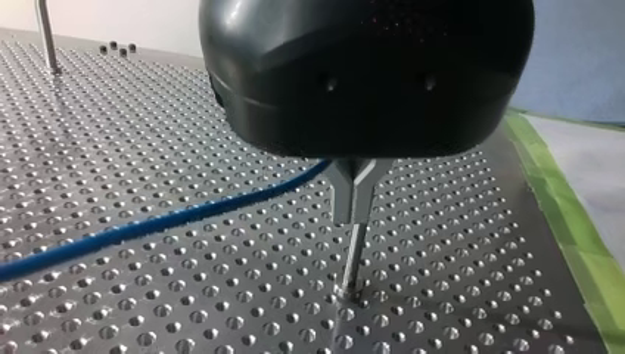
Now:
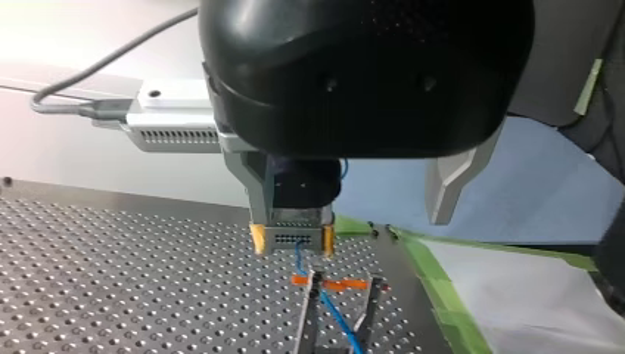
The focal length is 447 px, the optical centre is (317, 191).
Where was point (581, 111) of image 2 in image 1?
out of view
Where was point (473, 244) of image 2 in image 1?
[581, 122]
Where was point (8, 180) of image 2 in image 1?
[133, 48]
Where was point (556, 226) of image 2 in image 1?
out of view
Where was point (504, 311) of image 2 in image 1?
[602, 174]
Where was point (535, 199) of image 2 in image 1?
out of view
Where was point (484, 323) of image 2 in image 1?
[576, 180]
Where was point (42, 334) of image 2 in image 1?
[161, 144]
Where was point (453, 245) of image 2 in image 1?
[556, 120]
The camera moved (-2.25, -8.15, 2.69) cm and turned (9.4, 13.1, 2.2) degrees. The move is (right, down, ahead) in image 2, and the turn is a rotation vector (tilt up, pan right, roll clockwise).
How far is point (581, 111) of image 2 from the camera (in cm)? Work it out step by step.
Match in image 1: out of view, so can't triangulate
Estimated depth ≈ 105.3 cm
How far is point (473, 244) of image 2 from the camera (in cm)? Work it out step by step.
Match in image 1: (581, 122)
Lens distortion: small
With the camera's turn undone = (581, 122) rotated by (-9.4, -13.1, -2.2) degrees = (454, 192)
Shift in y = 192 - 244 = -52 px
Pixels from centre = 192 - 191 = 1 px
Depth = (focal length · move down - pixels from centre · move ahead) / shift = (447 · (-8.15) - 1 · 2.69) / (-52) = (-3643.05 - 2.69) / (-52) = -3645.74 / (-52) = 70.1 cm
